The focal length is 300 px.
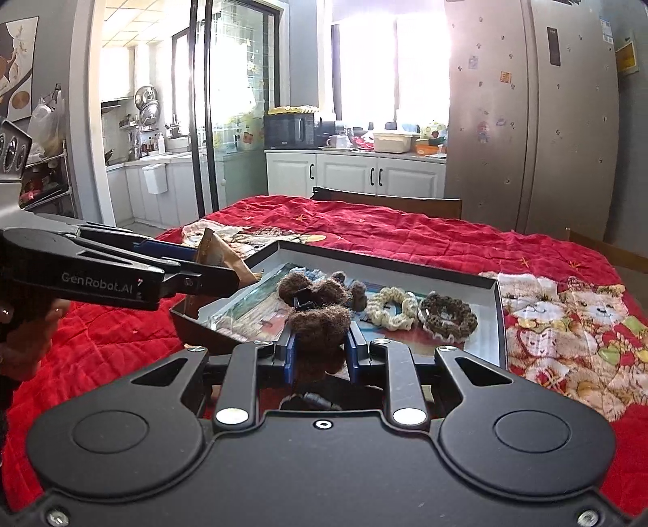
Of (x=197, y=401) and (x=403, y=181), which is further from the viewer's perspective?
(x=403, y=181)

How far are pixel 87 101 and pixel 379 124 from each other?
197.6 cm

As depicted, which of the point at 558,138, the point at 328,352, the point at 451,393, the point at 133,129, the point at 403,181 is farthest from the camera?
the point at 133,129

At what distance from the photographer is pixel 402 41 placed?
5.971ft

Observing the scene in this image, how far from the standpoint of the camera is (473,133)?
3.948 ft

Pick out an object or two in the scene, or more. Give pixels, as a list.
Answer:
- cream scrunchie (395, 307)
- dark brown scrunchie (447, 318)
- brown fuzzy hair tie (318, 320)

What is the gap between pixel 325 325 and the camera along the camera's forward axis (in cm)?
12.6

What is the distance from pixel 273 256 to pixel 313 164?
5.714 ft

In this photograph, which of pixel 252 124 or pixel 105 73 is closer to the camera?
pixel 252 124

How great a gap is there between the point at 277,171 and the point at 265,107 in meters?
0.601

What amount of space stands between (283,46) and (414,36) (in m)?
1.107

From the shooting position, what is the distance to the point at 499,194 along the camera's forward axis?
1239 mm

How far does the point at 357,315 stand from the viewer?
338 mm

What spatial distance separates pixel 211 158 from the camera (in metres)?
1.912

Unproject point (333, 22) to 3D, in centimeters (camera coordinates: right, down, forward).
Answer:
(9.3, -197.0, 200.3)

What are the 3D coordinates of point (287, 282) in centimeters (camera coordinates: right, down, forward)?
(-1.7, 1.4, 15.1)

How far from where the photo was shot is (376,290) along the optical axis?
38.0 cm

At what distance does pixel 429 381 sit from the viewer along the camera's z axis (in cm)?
8.3
